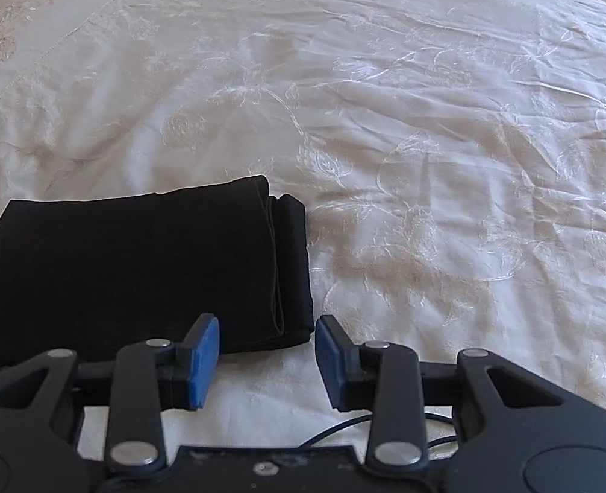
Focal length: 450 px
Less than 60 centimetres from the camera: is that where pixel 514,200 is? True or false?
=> true
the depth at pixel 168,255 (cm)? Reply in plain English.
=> In camera coordinates, pixel 168,255 has a depth of 34.2 centimetres.
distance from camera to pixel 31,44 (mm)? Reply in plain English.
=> Looking through the camera, pixel 31,44 is about 517 millimetres away.
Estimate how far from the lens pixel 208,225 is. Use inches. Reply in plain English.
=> The distance between the lens and pixel 208,225 is 13.7 inches.
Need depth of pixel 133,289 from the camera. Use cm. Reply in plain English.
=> In this image, the depth of pixel 133,289 is roughly 33.1 centimetres.
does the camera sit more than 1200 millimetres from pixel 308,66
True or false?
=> false
